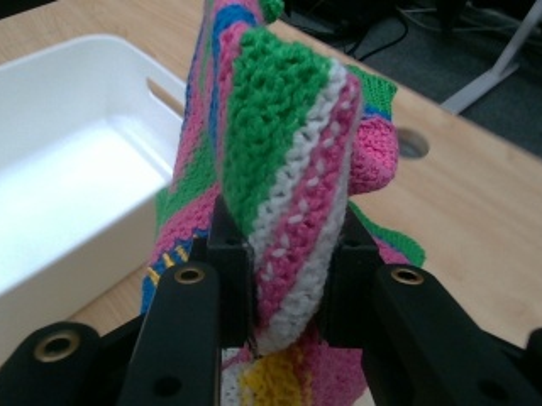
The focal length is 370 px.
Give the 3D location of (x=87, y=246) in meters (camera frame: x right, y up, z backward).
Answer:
(-0.115, -0.027, -0.222)

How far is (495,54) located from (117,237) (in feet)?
6.312

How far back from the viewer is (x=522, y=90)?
5.023 ft

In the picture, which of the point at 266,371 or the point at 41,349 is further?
the point at 266,371

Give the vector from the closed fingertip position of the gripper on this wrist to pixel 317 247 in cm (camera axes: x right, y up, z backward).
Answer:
(1.0, -0.2, 3.9)

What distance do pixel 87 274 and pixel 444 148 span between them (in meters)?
0.377

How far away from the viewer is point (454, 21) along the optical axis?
5.486 feet

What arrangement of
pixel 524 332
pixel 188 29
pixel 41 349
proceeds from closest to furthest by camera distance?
pixel 41 349 → pixel 524 332 → pixel 188 29

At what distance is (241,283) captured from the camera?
0.246 ft

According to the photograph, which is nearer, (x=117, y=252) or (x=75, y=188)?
(x=117, y=252)

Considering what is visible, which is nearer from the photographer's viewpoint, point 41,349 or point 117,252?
point 41,349

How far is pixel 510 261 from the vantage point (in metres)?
0.340

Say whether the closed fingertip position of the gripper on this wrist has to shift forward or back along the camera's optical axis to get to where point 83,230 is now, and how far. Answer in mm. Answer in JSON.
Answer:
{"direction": "forward", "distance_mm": 204}

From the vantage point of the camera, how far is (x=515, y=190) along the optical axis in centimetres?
39.1

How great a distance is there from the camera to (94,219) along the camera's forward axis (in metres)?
0.325

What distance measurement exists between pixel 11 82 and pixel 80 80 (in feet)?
0.206

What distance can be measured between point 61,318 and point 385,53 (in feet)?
5.552

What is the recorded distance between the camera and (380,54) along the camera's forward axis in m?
1.630

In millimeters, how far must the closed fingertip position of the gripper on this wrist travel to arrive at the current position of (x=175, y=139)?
276

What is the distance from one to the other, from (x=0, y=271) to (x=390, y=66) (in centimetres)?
161.2

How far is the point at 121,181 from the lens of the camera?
35.2 centimetres

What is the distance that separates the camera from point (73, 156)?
364 millimetres

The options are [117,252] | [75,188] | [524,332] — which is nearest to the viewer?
[117,252]

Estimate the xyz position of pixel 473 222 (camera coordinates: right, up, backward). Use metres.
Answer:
(0.189, -0.018, -0.362)

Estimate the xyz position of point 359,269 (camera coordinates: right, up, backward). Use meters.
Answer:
(0.018, -0.014, -0.077)

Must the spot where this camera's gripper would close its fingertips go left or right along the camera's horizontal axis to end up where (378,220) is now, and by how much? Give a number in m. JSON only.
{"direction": "right", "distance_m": 0.100}

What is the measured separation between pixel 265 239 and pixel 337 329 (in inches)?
1.01
